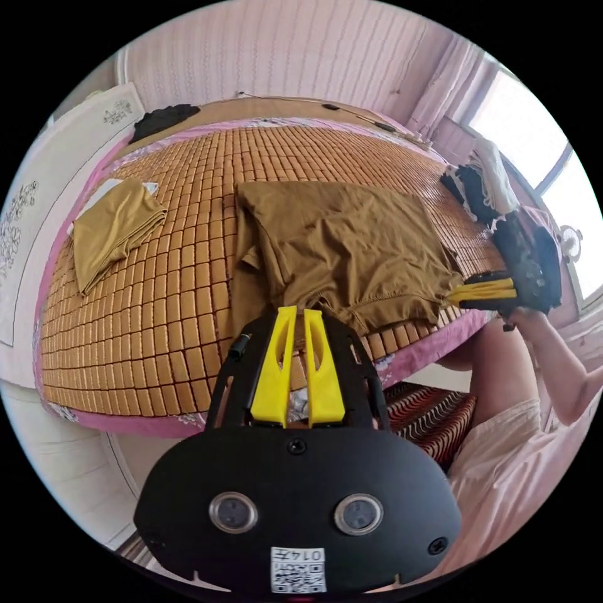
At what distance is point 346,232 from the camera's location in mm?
280

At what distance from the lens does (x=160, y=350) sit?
0.188 meters

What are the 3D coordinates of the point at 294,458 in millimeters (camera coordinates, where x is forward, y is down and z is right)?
(42, 45, -3)

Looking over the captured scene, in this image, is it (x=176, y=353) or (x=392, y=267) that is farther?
(x=392, y=267)

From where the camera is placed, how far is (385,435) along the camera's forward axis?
0.047 meters

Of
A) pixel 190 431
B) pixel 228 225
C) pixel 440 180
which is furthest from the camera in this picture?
pixel 440 180

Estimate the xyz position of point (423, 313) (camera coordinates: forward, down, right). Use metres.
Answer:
(0.253, 0.010, 0.196)

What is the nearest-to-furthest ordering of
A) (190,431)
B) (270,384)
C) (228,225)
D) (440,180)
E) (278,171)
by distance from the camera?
(270,384) < (190,431) < (228,225) < (278,171) < (440,180)

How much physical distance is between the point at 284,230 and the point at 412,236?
0.855 ft

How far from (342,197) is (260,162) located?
0.762ft

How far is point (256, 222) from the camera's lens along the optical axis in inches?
10.03

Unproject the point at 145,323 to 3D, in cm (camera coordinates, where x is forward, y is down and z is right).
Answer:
(19.3, 2.3, -23.0)

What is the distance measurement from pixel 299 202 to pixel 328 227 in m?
0.078

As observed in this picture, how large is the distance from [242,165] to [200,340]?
0.405 m

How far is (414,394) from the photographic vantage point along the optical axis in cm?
37.1

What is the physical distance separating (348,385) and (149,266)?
1.071ft

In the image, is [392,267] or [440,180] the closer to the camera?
[392,267]

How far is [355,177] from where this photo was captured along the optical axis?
38.2cm

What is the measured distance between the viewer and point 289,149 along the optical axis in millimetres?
389

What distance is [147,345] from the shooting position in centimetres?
18.6

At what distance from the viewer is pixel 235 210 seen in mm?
278

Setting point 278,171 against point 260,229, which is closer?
point 260,229

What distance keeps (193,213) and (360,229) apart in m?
0.309
